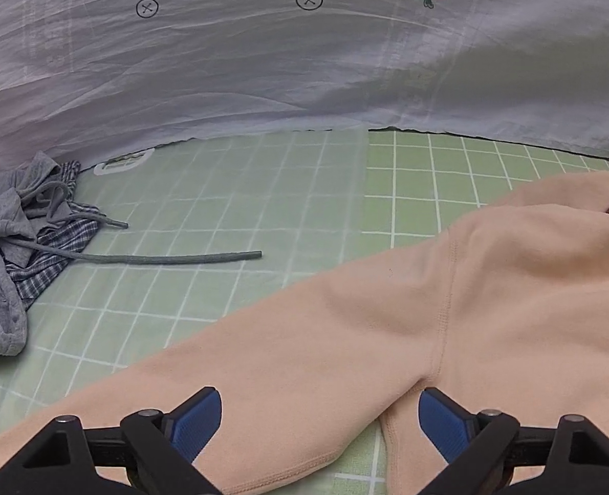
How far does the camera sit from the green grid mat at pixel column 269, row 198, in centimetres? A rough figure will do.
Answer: 36 cm
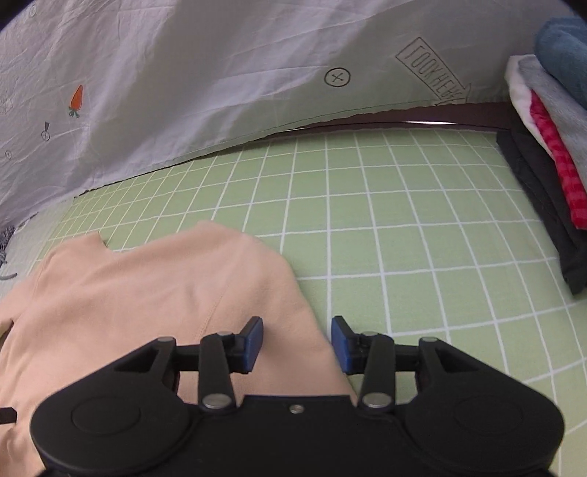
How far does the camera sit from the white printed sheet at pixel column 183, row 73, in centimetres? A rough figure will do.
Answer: 28 cm
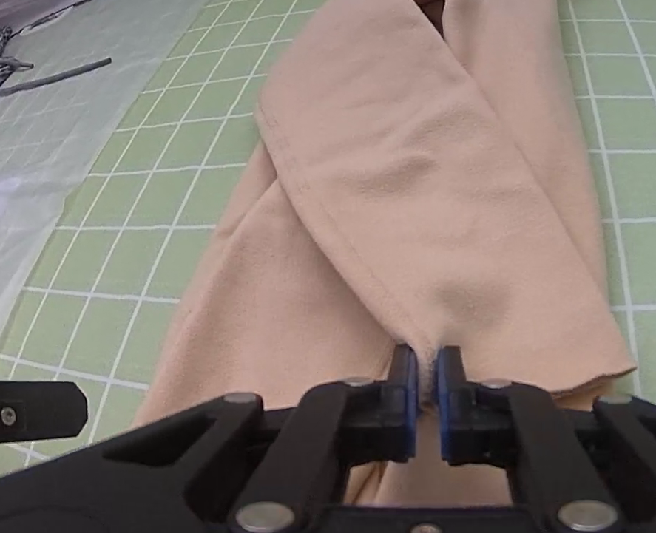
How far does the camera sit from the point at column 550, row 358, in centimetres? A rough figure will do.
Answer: 16 cm
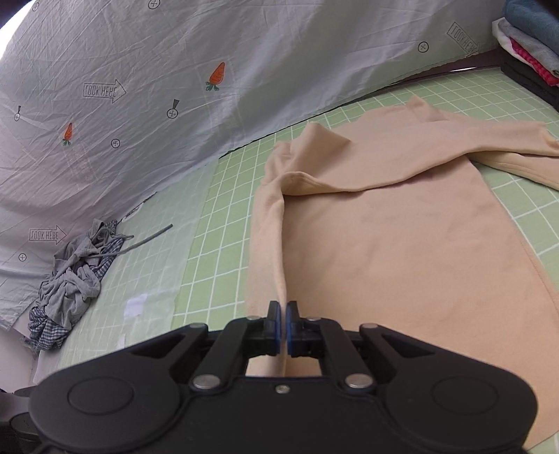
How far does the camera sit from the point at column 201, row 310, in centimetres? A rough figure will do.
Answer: 29 cm
